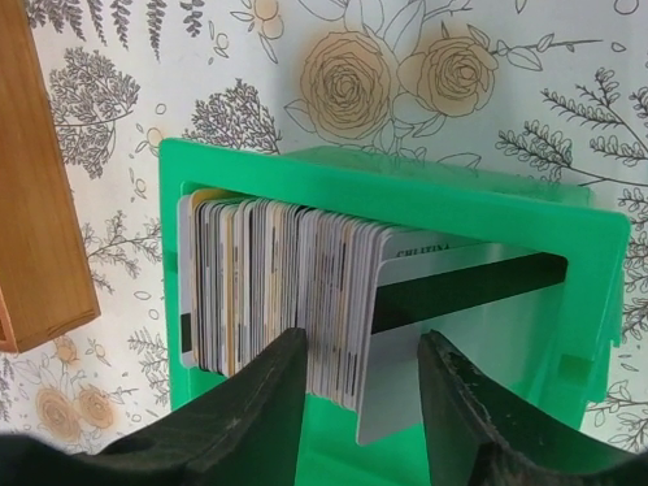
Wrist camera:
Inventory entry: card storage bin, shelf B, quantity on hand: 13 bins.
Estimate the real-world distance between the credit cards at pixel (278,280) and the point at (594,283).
Roughly 7.7 cm.
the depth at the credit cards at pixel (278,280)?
The credit cards at pixel (278,280) sits about 14.9 cm away.
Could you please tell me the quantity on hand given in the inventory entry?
13 bins
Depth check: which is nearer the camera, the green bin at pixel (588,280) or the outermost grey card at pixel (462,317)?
Going with the green bin.
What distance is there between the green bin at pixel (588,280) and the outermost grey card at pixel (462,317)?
I get 4.4 cm.
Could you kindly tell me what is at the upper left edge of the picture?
A brown wooden object, only partly visible
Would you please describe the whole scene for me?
A green plastic container holding a tightly packed row of thin cards sits on a white surface printed with flowers and leaves. Two dark gripper fingers reach in from the bottom, around the right end of the row, where a card with a black stripe is tilted. Part of a wooden object is visible at the left edge.
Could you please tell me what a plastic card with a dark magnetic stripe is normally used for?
It is normally used to store data that a reader can swipe, such as for payments, access or membership.
